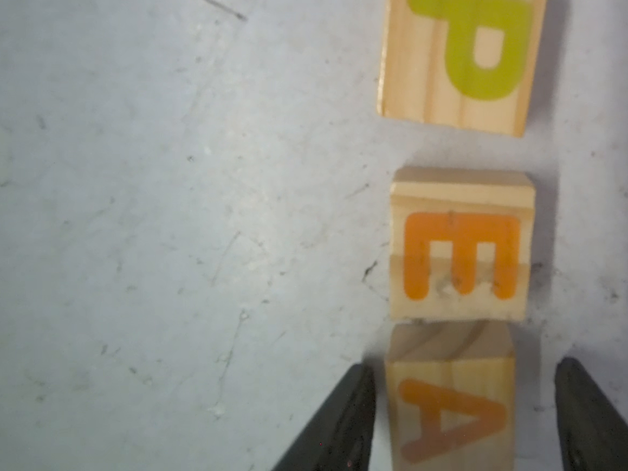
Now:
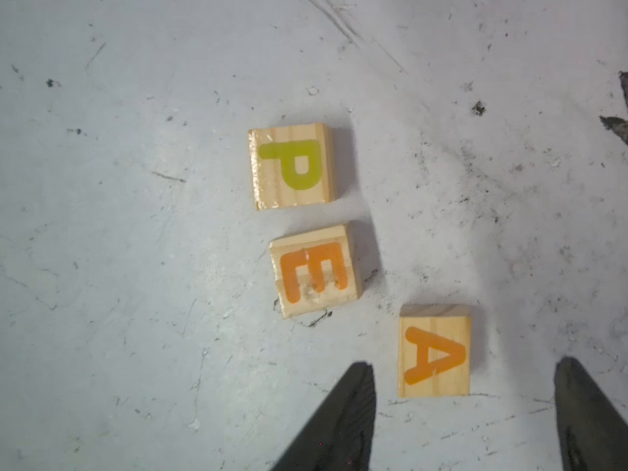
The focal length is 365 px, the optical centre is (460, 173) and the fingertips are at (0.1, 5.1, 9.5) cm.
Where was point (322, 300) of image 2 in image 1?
[464, 308]
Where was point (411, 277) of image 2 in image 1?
[593, 290]
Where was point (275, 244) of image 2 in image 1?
[402, 189]
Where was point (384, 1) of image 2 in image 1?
out of view
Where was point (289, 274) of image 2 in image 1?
[417, 250]
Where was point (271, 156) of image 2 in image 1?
[432, 13]
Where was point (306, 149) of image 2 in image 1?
[505, 17]
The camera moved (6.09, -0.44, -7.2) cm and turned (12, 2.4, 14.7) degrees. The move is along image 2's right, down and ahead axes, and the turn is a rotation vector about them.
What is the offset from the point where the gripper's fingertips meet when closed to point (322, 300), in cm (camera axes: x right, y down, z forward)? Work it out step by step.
Match in image 1: (464, 308)
Lens distortion: small
With the camera's turn undone = (464, 308) rotated by (-12, -2.4, -14.7) degrees = (497, 398)
Parallax in x = 497 − 322 = 175 px
Pixels from centre = 497 − 460 = 37 px
Depth = (focal length × move right − pixels from centre × move ahead) / parallax = (365 × 6.09 − 37 × (-7.2)) / 175 = (2222.85 − (-266.4)) / 175 = 2489.25 / 175 = 14.2 cm
Right of the camera ≈ -5.4 cm
Down from the camera ≈ 4.6 cm
Offset = (right, down, depth) − fingertips = (-5.4, 4.6, 14.2) − (0.1, 5.1, 9.5) = (-5.5, -0.5, 4.7) cm
Would closing now pinch that exact spot? no
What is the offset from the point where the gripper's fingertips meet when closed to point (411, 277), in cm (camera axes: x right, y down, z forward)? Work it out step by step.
Match in image 1: (593, 290)
Lens distortion: small
With the camera's turn undone = (593, 290) rotated by (-12, -2.4, -14.7) degrees = (623, 338)
Parallax in x = 623 − 411 = 212 px
Pixels from centre = 623 − 460 = 163 px
Depth = (focal length × move right − pixels from centre × move ahead) / parallax = (365 × 6.09 − 163 × (-7.2)) / 212 = (2222.85 − (-1173.6)) / 212 = 3396.45 / 212 = 16.0 cm
Right of the camera ≈ -2.2 cm
Down from the camera ≈ 4.2 cm
Offset = (right, down, depth) − fingertips = (-2.2, 4.2, 16.0) − (0.1, 5.1, 9.5) = (-2.3, -0.9, 6.5) cm
Would closing now pinch that exact spot? no
